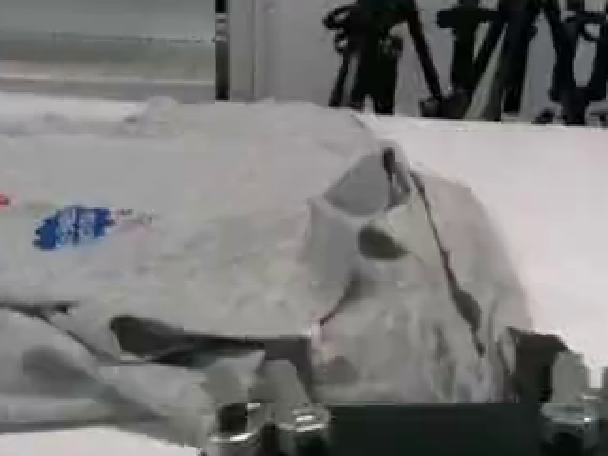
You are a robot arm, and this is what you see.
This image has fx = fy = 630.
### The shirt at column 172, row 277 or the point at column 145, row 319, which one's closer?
point at column 145, row 319

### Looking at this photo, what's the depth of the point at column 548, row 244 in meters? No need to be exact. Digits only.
0.33

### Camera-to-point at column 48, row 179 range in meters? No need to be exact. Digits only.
0.41

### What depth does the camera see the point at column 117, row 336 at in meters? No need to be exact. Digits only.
0.23

